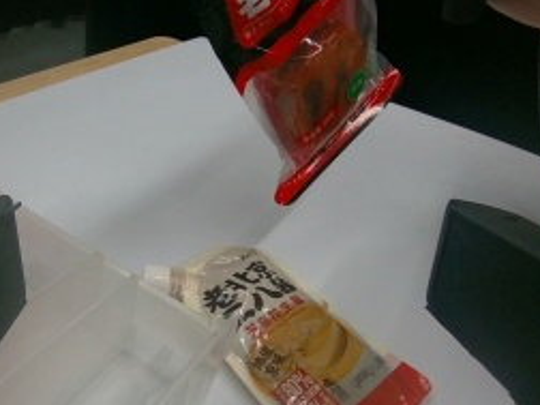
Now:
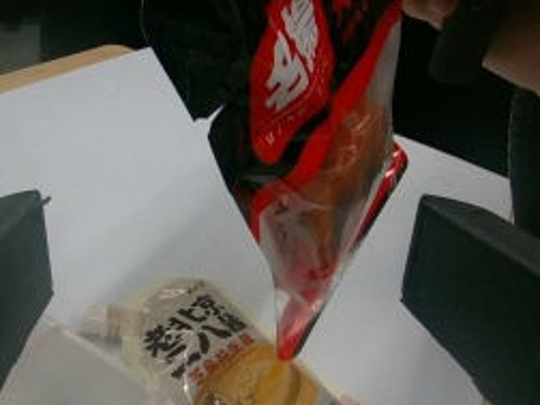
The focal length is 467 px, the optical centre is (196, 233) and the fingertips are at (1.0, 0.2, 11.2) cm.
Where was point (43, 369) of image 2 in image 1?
[116, 317]
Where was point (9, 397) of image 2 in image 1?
[82, 344]
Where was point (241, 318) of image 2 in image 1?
[291, 282]
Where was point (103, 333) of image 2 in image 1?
[167, 290]
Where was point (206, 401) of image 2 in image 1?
[261, 352]
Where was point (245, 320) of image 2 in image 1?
[294, 283]
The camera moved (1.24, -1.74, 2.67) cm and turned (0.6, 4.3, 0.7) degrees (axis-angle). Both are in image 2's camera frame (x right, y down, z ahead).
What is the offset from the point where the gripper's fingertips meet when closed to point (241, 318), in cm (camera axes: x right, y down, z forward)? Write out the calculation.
In image 1: (291, 282)
Lens distortion: small
Corrected for the turn = (291, 282) rotated by (-0.6, -4.3, -0.7) degrees = (256, 285)
Parallax in y = 285 − 318 = -33 px
Pixels from centre = 285 − 233 = 52 px
Depth = (focal length × move down − pixels from centre × move ahead) ÷ parallax = (467 × (-1.74) − 52 × 2.67) ÷ (-33) = (-812.58 − 138.84) ÷ (-33) = -951.42 ÷ (-33) = 28.8 cm
Right of the camera = (x − centre x) × depth ÷ focal length = (241 − 196) × 28.8 ÷ 467 = 2.8 cm
Down from the camera = (y − centre y) × depth ÷ focal length = (318 − 233) × 28.8 ÷ 467 = 5.2 cm
From the fingertips = (right, down, depth) − fingertips = (2.8, 5.2, 28.8) − (1.0, 0.2, 11.2) = (1.8, 5.0, 17.6) cm
Between the fingers? no
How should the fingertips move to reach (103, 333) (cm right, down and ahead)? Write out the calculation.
In image 1: (167, 290)
Lens distortion: small
Corrected for the turn = (167, 290) rotated by (-0.6, -4.3, -0.7) degrees = (132, 296)
Parallax in y = 296 − 333 = -37 px
Pixels from centre = 296 − 233 = 63 px
Depth = (focal length × move down − pixels from centre × move ahead) ÷ parallax = (467 × (-1.74) − 63 × 2.67) ÷ (-37) = (-812.58 − 168.21) ÷ (-37) = -980.79 ÷ (-37) = 26.5 cm
Right of the camera = (x − centre x) × depth ÷ focal length = (103 − 196) × 26.5 ÷ 467 = -5.3 cm
Down from the camera = (y − centre y) × depth ÷ focal length = (333 − 233) × 26.5 ÷ 467 = 5.7 cm
From the fingertips = (right, down, depth) − fingertips = (-5.3, 5.7, 26.5) − (1.0, 0.2, 11.2) = (-6.3, 5.5, 15.3) cm
Between the fingers? no
